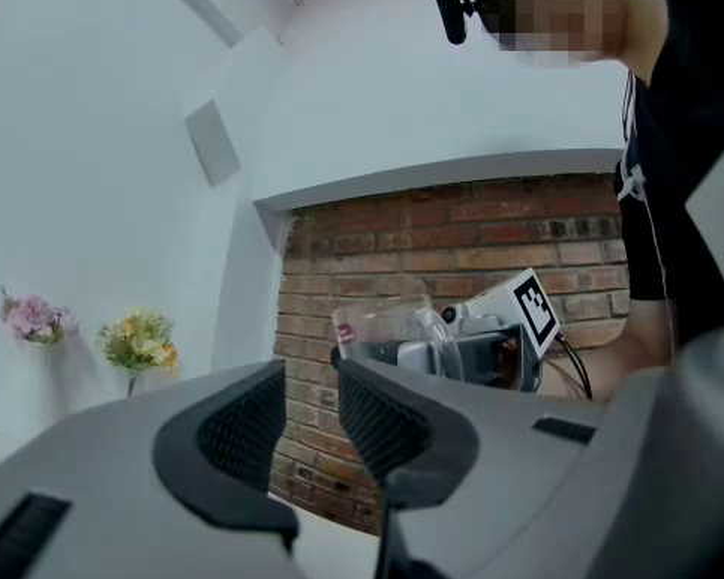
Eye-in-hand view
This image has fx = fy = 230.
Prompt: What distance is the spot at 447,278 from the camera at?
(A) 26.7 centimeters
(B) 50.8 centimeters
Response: (B) 50.8 centimeters

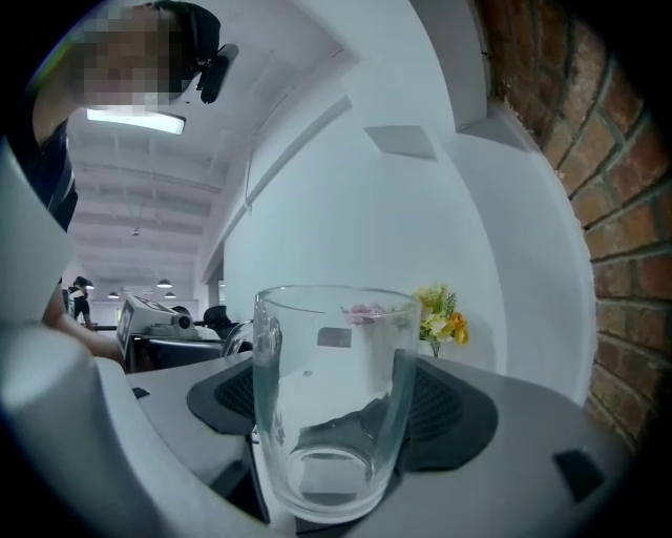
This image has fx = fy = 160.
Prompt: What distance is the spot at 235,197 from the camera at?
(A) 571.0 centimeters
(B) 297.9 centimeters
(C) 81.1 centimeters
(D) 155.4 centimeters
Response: (D) 155.4 centimeters

